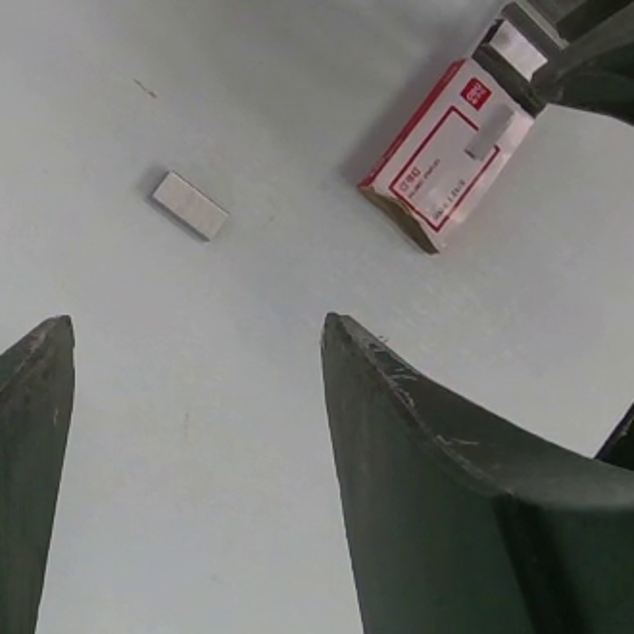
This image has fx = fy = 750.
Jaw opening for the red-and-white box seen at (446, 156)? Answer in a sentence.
I'd say 41mm.
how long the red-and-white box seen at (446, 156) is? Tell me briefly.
70mm, roughly.
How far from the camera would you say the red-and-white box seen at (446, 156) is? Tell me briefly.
293mm or so.
